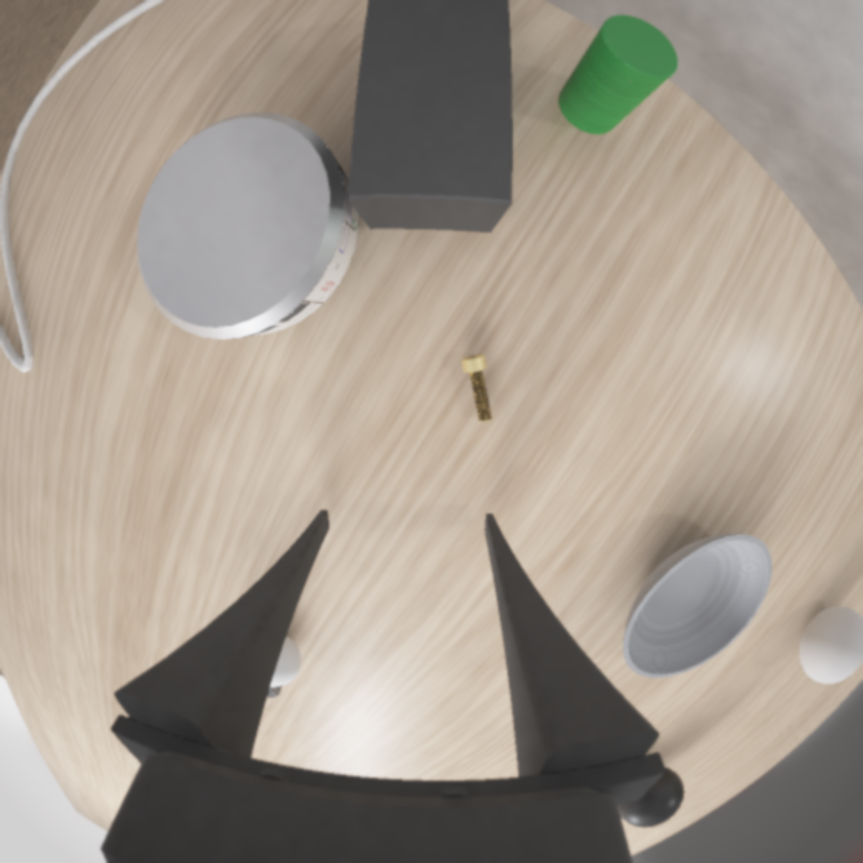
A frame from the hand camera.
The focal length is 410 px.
Query: Compute the x-y correction (gripper frame, no approach) needed to point the gripper at the bolt located at (478, 384).
[A] left: 0.03 m, down: 0.06 m [B] right: 0.03 m, up: 0.06 m [C] right: 0.03 m, down: 0.06 m [D] left: 0.03 m, up: 0.06 m
Result: [B]
Query: The bowl located at (695, 604) - up or down from the tool axis in the wrist image?
[A] up [B] down
Result: [B]
Query: Give me the range from the camera to the ball located at (831, 643).
[A] 0.31 m [B] 0.17 m [C] 0.10 m
Result: [B]
Query: In which lateral direction, left or right, does the cylinder located at (617, 74) sit relative to the gripper?
[A] left [B] right
Result: [B]
Query: From the jaws, how far left or right is the can located at (245, 227)?
[A] right: 0.05 m [B] left: 0.05 m
Result: [B]
Query: In order to align with the block located at (433, 116), should the arm translate left or right?
[A] left [B] right
Result: [B]
